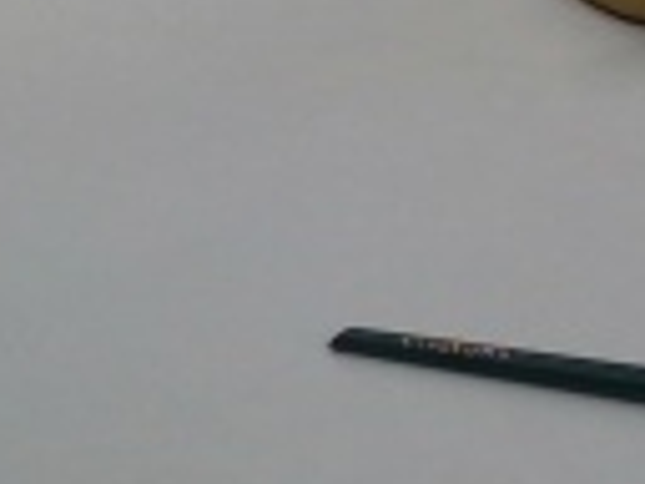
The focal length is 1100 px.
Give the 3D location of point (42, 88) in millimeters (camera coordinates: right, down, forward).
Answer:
(-80, -44, 312)

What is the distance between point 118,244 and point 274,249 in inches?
1.48

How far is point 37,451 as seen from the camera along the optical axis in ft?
0.672

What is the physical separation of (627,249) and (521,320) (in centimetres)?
4.8

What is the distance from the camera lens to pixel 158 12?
361mm

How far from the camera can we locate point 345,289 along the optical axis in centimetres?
25.9

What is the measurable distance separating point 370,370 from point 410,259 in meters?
0.044

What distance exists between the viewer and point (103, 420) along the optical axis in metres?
0.214

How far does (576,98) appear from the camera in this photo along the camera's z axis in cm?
35.7

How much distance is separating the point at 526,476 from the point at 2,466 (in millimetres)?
102

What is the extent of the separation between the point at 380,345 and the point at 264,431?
36 mm

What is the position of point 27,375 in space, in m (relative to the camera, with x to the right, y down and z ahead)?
(-0.060, 0.027, 0.220)

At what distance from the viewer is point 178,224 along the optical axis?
0.882ft

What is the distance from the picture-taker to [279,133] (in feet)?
1.023

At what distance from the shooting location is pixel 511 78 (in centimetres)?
36.1

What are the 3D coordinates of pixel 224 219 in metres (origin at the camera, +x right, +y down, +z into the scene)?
(-0.025, -0.006, 0.273)

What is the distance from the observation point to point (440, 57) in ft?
1.198
